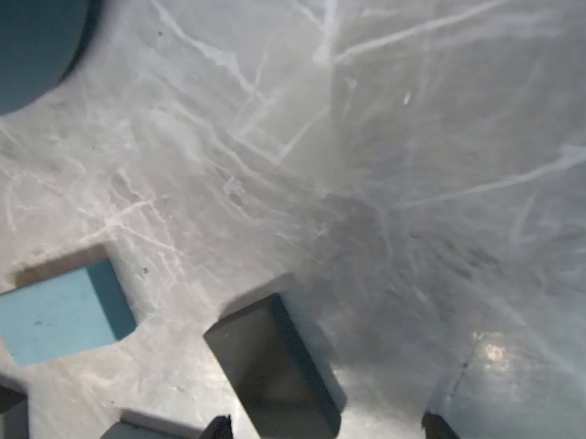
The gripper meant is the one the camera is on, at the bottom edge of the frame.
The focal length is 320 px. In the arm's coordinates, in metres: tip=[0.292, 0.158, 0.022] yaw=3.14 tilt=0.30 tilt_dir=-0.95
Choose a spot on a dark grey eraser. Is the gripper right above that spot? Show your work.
Dark grey eraser: pixel (271, 373)
Where the gripper would land: (330, 431)
Offset right in the picture ~ -0.018 m
Offset up in the picture ~ 0.017 m
Picture right, in the arm's axes = (cos(yaw), sin(yaw)) = (cos(3.14), sin(3.14)) = (-1.000, 0.002)
Picture up, in the arm's axes = (-sin(yaw), cos(yaw)) = (-0.002, -1.000)
Move = offset right * picture right + offset up * picture up = -0.018 * (-1.000, 0.002) + 0.017 * (-0.002, -1.000) = (0.018, -0.017) m
Target = tip + move = (0.292, 0.158) + (0.018, -0.017) = (0.310, 0.141) m
Distance to move = sqrt(0.018**2 + (-0.017)**2) = 0.025 m
Lined up (within 0.02 m)? 0.025 >= 0.02, so no
